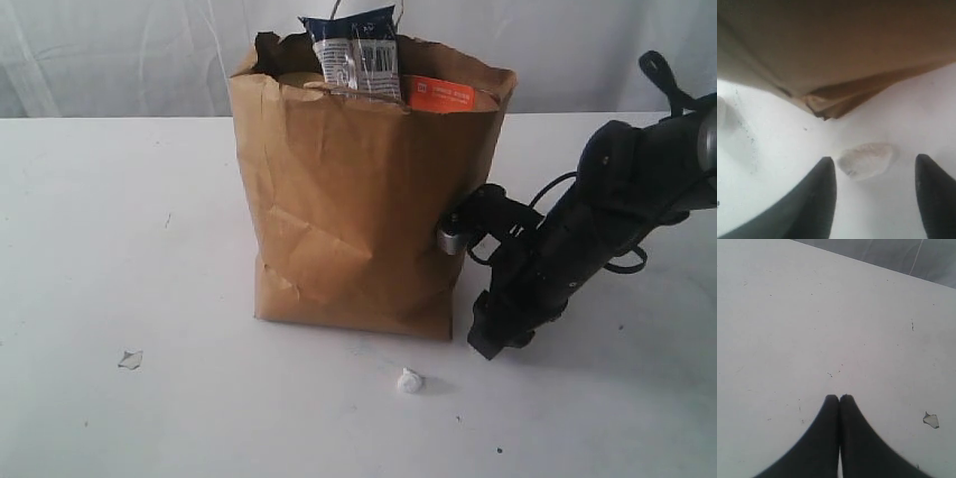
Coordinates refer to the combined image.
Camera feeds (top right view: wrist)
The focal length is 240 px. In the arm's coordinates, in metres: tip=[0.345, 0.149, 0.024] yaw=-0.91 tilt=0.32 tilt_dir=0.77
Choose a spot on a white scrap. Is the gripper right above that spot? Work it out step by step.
White scrap: pixel (864, 160)
Going straight down, the gripper lands at: (869, 164)
Gap right in the picture ≈ -0.003 m
Gap up in the picture ≈ 0.002 m
Picture right, in the arm's axes = (cos(yaw), sin(yaw)) = (cos(-0.91), sin(-0.91)) = (0.614, -0.790)
Picture up, in the arm's axes = (-sin(yaw), cos(yaw)) = (0.790, 0.614)
Move = gap right · picture right + gap up · picture up = -0.003 · (0.614, -0.790) + 0.002 · (0.790, 0.614) = (0.000, 0.004) m
New position = tip + move = (0.345, 0.149) + (0.000, 0.004) = (0.345, 0.153) m
Length of the move = √(0.000² + 0.004²) = 0.004 m
Lined up (within 0.02 m)? 0.004 < 0.02, so yes
